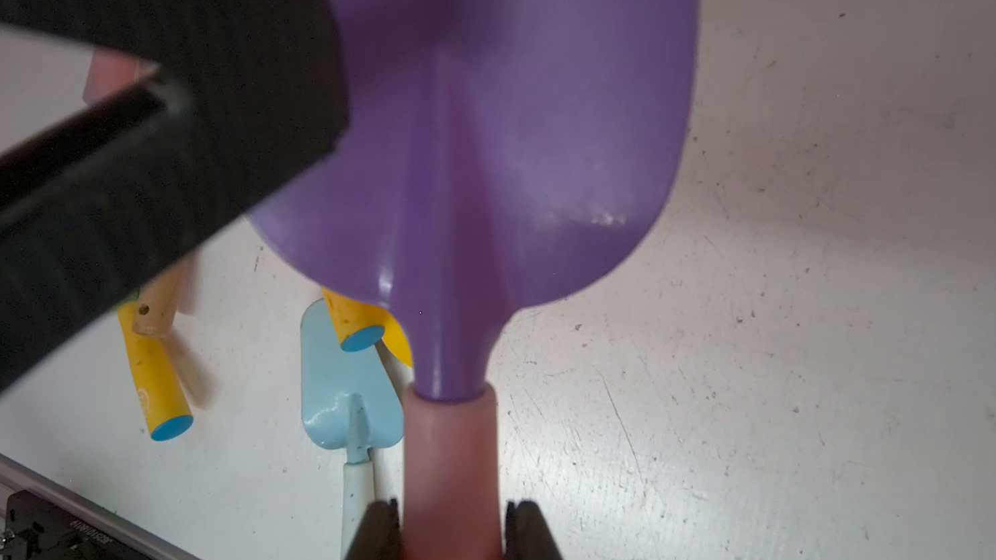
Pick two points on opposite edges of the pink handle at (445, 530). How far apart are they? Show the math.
True span ≈ 1.8 cm
Edge pixels: (402, 530), (500, 530)
Span in pixels = 500 − 402 = 98 px
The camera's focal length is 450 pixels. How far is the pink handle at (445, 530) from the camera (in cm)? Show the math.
Depth = focal length × true span ÷ span in pixels = 450 × 1.8 ÷ 98 = 8.3 cm
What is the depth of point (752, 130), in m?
0.21
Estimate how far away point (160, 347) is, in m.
0.32
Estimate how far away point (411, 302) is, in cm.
8.4
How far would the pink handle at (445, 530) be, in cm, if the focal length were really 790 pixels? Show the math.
Depth = focal length × true span ÷ span in pixels = 790 × 1.8 ÷ 98 = 14.5 cm
